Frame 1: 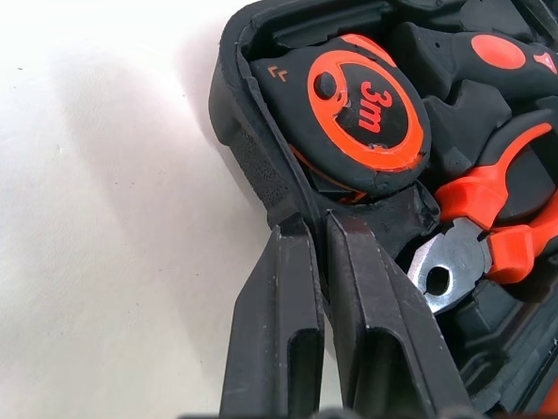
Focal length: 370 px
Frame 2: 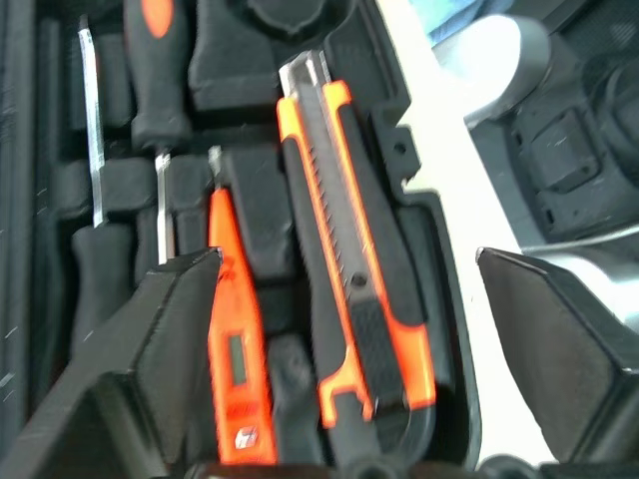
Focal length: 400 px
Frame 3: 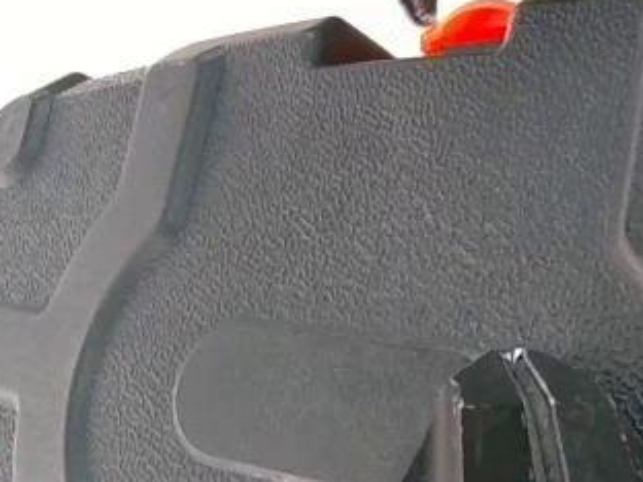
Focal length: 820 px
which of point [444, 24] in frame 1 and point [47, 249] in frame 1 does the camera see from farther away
point [444, 24] in frame 1

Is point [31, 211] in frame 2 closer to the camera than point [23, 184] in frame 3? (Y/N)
Y

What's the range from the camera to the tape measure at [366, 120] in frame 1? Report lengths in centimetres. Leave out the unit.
12

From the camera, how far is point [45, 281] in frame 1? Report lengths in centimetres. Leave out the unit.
11

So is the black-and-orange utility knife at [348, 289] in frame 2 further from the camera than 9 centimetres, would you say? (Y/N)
Y

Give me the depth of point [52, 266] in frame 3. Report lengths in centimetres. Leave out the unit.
17

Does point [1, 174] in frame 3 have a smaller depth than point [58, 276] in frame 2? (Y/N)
N

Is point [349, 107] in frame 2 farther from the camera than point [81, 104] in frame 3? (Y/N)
N

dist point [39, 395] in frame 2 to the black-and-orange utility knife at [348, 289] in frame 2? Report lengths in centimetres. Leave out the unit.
10

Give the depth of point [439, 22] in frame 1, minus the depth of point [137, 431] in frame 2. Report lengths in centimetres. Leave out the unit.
10

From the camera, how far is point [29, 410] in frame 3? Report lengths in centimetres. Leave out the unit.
16

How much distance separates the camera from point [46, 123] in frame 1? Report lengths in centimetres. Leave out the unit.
12

